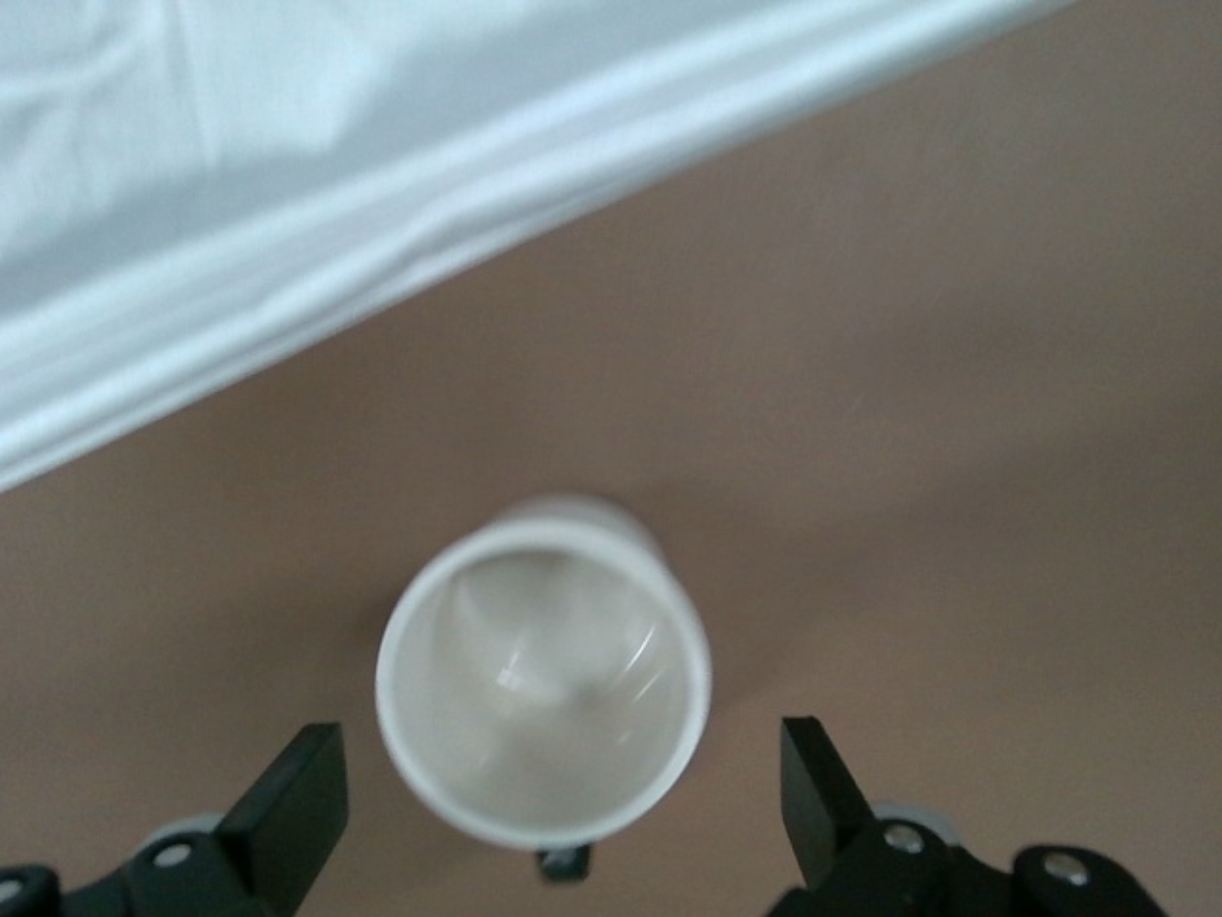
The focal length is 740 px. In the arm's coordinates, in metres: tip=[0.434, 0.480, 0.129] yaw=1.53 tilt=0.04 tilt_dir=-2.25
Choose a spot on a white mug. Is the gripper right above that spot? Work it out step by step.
White mug: pixel (545, 677)
Spot straight below the gripper: (594, 584)
Gap right in the picture ≈ -0.020 m
Gap up in the picture ≈ -0.037 m
Picture right, in the arm's axes = (cos(yaw), sin(yaw)) = (cos(1.53), sin(1.53)) = (0.041, 0.999)
Picture up, in the arm's axes = (-sin(yaw), cos(yaw)) = (-0.999, 0.041)
Move = gap right × picture right + gap up × picture up = -0.020 × (0.041, 0.999) + (-0.037) × (-0.999, 0.041) = (0.036, -0.021) m
Goal = tip + move = (0.434, 0.480) + (0.036, -0.021) = (0.470, 0.459) m
Length of the move = √(0.036² + (-0.021)²) = 0.042 m
Lined up (within 0.02 m)? 0.042 ≥ 0.02, so no
